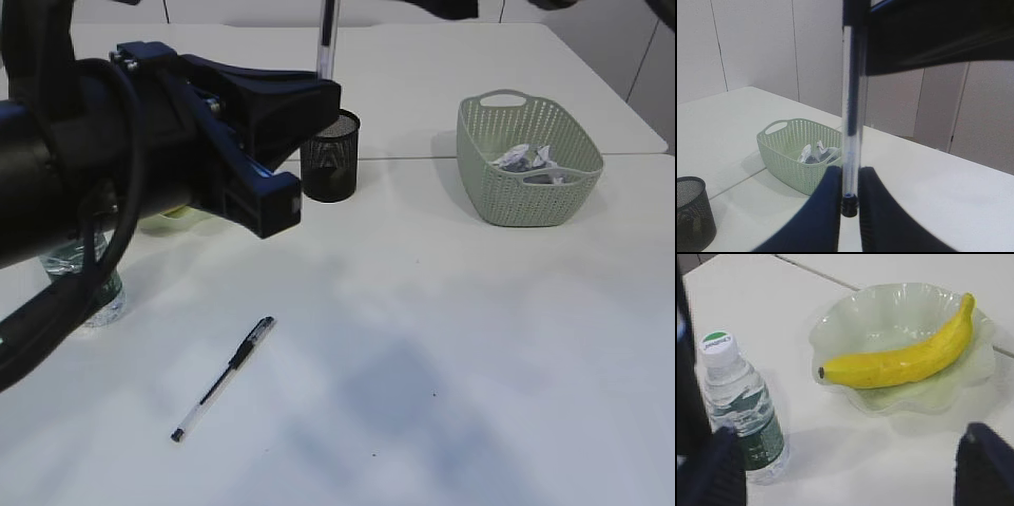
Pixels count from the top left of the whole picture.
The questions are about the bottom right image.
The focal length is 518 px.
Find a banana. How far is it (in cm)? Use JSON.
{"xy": [902, 358], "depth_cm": 61.3}
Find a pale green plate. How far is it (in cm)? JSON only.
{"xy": [978, 374], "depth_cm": 59.2}
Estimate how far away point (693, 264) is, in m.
1.574
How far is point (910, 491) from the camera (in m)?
0.521
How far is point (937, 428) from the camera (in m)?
0.576
